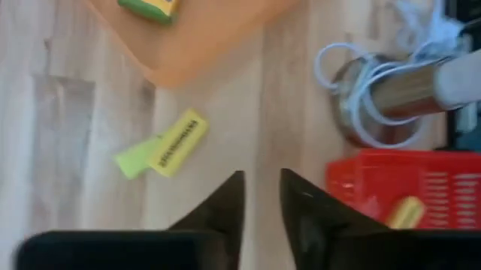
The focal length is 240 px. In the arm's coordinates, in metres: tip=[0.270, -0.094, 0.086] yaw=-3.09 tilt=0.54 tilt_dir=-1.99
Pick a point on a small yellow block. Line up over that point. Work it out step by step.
Small yellow block: at (181, 139)
Where the gripper would land: (223, 174)
Error right in the picture ≈ -0.035 m
Error up in the picture ≈ 0.027 m
Picture right, in the arm's axes = (cos(yaw), sin(yaw)) = (cos(-3.09), sin(-3.09)) = (-0.999, -0.052)
Picture up, in the arm's axes = (-sin(yaw), cos(yaw)) = (0.052, -0.999)
Move = error right · picture right + error up · picture up = -0.035 · (-0.999, -0.052) + 0.027 · (0.052, -0.999) = (0.036, -0.025) m
Target = tip + move = (0.270, -0.094) + (0.036, -0.025) = (0.306, -0.119) m
Distance to move = √(0.036² + (-0.025)²) = 0.044 m
Lined up to begin with (within 0.02 m)? 0.044 ≥ 0.02, so no
